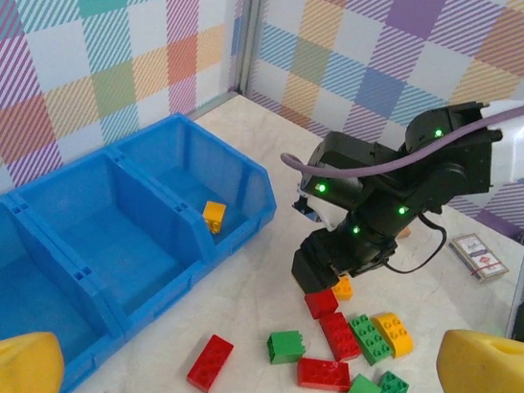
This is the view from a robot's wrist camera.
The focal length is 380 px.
**Question:** what's the forward distance to the binned red lego at (203, 374) from the fingertips along the gripper's axis
**Answer:** 10.2 inches.

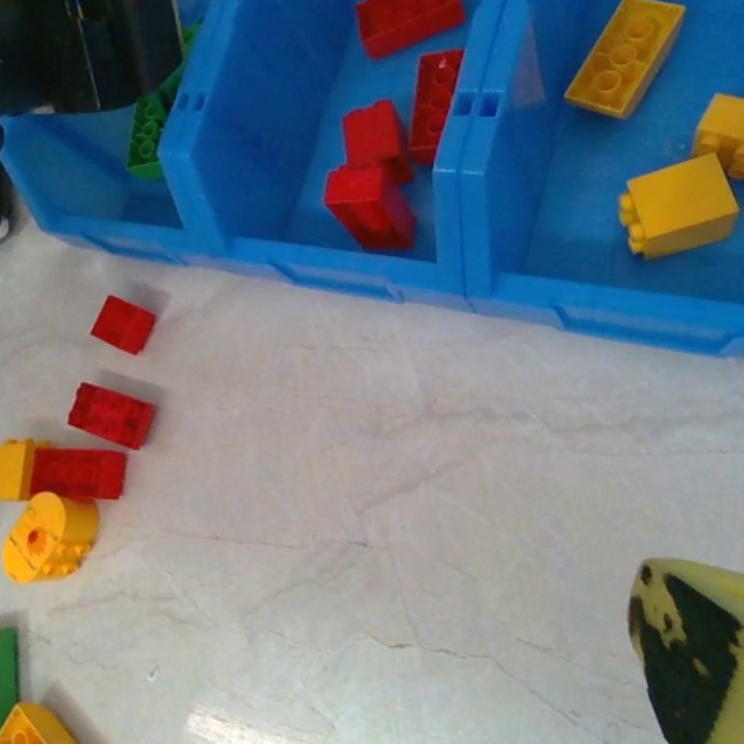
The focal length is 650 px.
**Question:** what's the forward distance to the orange lego at (50, 539) from the fingertips along the gripper's axis
**Answer:** 9.8 inches.

